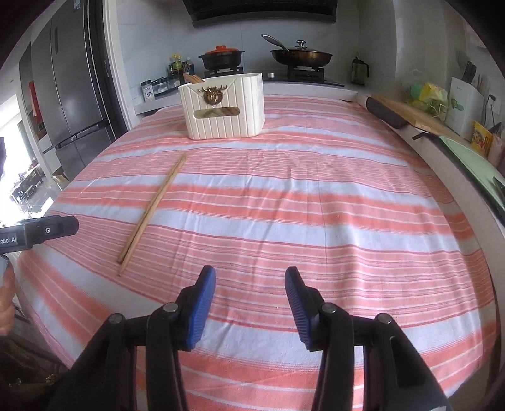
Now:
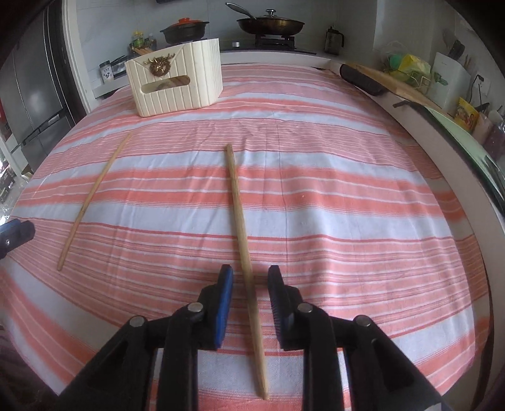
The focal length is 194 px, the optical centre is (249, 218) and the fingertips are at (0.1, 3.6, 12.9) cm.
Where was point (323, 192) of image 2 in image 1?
[353, 213]
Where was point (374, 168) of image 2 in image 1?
[394, 195]
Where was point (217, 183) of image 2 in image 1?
[270, 203]
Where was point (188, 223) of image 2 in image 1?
[248, 231]
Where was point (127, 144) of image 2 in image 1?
[183, 162]
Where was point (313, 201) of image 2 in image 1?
[345, 220]
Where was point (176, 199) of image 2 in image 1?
[236, 213]
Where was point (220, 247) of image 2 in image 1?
[275, 250]
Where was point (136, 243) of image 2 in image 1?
[202, 244]
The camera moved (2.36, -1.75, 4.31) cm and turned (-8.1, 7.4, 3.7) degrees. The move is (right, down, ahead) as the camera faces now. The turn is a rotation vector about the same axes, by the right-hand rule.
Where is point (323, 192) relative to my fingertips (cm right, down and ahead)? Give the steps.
Match in image 1: (353, 213)
Lens distortion: large, but it mostly cancels out here
Corrected for the turn = (353, 213) rotated by (8.1, -7.4, -3.7) degrees = (323, 181)
Shift in y = 181 − 192 = -11 px
Pixels from centre = 181 − 218 = -37 px
Depth = (focal length × move down − pixels from centre × move ahead) / shift = (194 × (-1.75) − (-37) × 4.31) / (-11) = (-339.5 − (-159.47)) / (-11) = -180.03 / (-11) = 16.4 cm
Right of the camera ≈ 6.7 cm
Down from the camera ≈ -2.4 cm
Offset = (right, down, depth) − fingertips = (6.7, -2.4, 16.4) − (0.1, 3.6, 12.9) = (6.6, -6.0, 3.5) cm
Between the fingers? no
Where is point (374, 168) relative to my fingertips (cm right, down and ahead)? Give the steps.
Match in image 1: (394, 195)
Lens distortion: too large to triangulate
Depth ≈ 19.0 cm
Right of the camera ≈ 14.9 cm
Down from the camera ≈ -5.9 cm
Offset = (right, down, depth) − fingertips = (14.9, -5.9, 19.0) − (0.1, 3.6, 12.9) = (14.8, -9.5, 6.1) cm
Between the fingers? no
